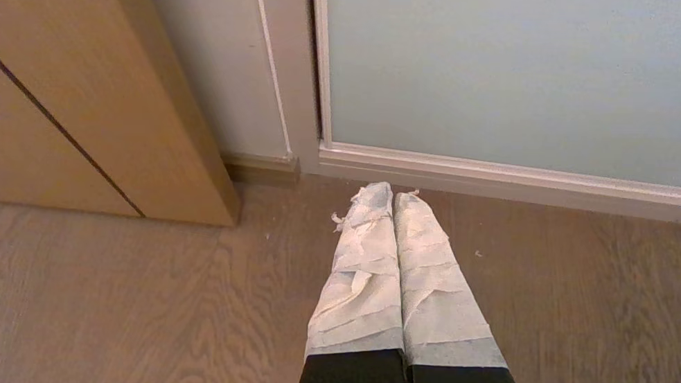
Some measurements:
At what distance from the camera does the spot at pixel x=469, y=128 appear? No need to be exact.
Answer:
67 cm
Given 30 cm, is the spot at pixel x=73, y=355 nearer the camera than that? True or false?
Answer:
False
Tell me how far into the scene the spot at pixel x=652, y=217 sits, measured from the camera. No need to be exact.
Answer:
77 cm
